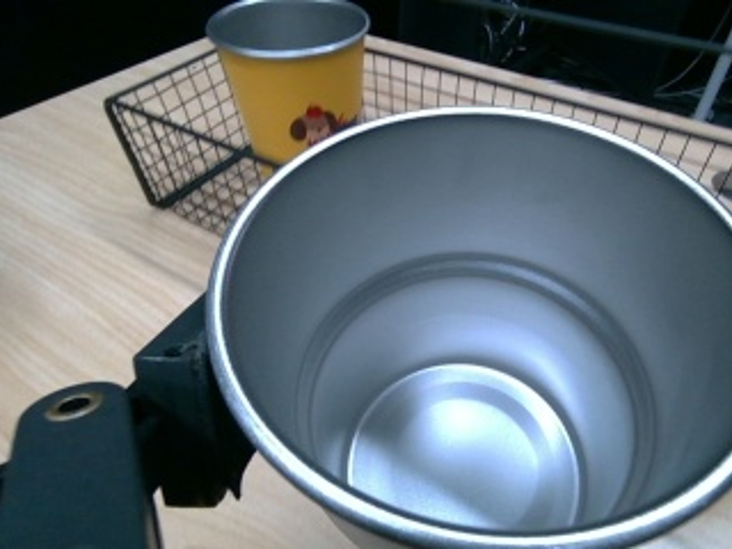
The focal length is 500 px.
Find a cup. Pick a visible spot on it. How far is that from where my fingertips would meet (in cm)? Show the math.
Where the fingertips would meet: pixel (470, 303), depth ≈ 11.2 cm
Cup: pixel (289, 108), depth ≈ 25.8 cm
Ahead = object depth - fingertip depth = 25.8 - 11.2 = 14.6 cm
Right of the fingertips ≈ -8.3 cm
Down from the fingertips ≈ -9.3 cm
Distance = sqrt(ahead^2 + right^2 + down^2) = sqrt(14.6^2 + (-8.3)^2 + (-9.3)^2) = 19.2 cm
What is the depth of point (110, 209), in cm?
33.1
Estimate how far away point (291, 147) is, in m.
0.28
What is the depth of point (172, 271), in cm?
29.1
